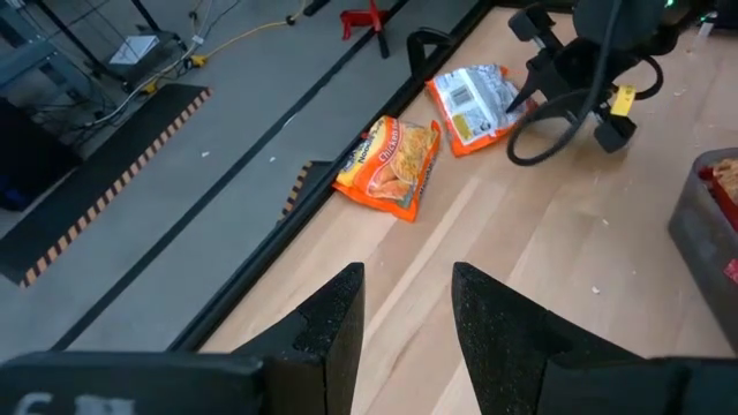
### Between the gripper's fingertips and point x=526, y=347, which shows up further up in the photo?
the gripper's fingertips

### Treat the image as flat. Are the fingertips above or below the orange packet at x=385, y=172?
below

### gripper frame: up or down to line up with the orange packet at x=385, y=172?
down

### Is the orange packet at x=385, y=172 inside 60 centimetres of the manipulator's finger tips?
yes

